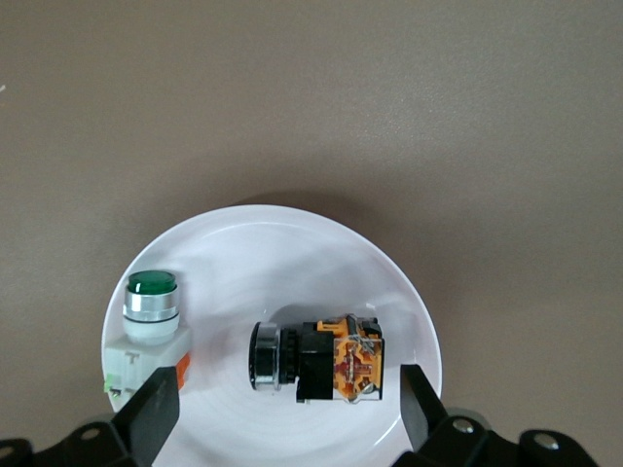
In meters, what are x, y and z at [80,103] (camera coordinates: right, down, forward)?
(-0.129, -0.073, 0.206)

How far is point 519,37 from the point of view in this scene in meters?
0.180

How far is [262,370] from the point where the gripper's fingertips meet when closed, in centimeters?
2.7

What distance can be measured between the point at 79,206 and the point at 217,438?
16.3cm

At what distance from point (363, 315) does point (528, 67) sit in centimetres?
15.1

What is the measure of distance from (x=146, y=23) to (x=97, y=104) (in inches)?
2.00

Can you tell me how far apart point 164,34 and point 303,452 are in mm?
251

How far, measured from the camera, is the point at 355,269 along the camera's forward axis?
0.203m

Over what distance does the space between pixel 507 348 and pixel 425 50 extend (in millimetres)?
166

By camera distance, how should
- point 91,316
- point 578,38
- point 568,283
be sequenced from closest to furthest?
point 578,38 → point 568,283 → point 91,316

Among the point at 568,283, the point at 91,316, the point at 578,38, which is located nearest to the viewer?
the point at 578,38

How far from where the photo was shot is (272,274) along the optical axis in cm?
21.0

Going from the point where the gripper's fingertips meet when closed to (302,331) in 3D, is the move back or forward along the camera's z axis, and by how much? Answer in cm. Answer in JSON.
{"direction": "forward", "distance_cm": 5.1}

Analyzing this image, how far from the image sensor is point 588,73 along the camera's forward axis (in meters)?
0.180

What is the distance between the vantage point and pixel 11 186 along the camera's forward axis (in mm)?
218

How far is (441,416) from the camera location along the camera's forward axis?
4.42 inches

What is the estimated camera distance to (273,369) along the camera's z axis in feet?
0.610

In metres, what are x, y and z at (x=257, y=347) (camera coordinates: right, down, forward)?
(-0.028, 0.057, 0.188)

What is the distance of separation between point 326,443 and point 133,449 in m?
0.144

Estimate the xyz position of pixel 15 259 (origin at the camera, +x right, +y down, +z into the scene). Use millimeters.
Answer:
(-182, 15, 227)

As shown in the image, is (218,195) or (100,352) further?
(100,352)

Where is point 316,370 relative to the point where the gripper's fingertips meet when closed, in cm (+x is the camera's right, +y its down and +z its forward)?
(1.2, 0.8, 2.4)

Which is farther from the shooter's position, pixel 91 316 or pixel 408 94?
pixel 91 316

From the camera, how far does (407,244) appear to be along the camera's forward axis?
20.5 cm

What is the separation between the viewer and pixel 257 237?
0.203 metres

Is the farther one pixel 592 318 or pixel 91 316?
pixel 91 316

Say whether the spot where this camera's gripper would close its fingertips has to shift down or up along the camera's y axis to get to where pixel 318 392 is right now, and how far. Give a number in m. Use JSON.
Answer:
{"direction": "down", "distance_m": 0.020}
